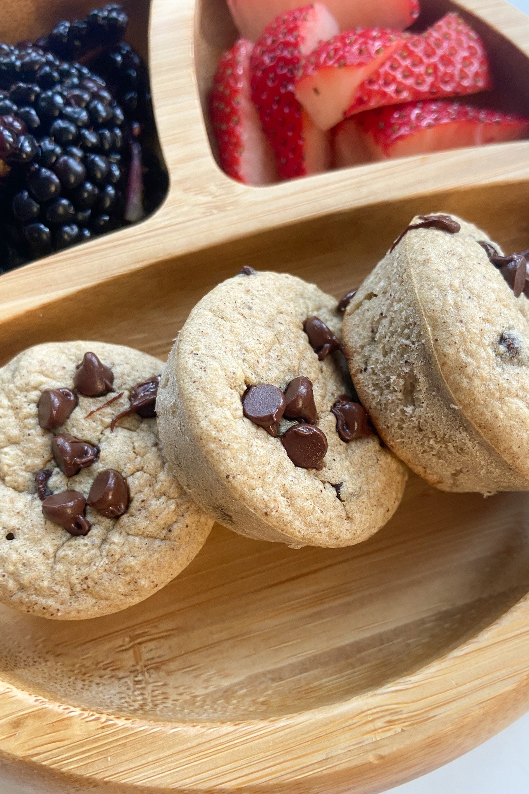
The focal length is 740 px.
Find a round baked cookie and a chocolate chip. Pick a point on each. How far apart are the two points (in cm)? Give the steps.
Round baked cookie: pixel (273, 456), depth ≈ 11.1 cm
Chocolate chip: pixel (431, 224), depth ≈ 12.1 cm
Offset across the image ≈ 4.5 cm
Depth offset = 12.1 − 11.1 = 1.0 cm
Straight-line distance = √(offset across the image² + depth offset²) = √(4.5² + 1.0²) = 4.6 cm
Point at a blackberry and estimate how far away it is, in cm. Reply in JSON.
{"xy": [87, 32], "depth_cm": 15.5}
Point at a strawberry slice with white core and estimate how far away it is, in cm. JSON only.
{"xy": [240, 120], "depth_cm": 15.8}
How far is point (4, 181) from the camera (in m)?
0.142
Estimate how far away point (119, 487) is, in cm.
12.0
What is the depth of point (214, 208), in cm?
14.5
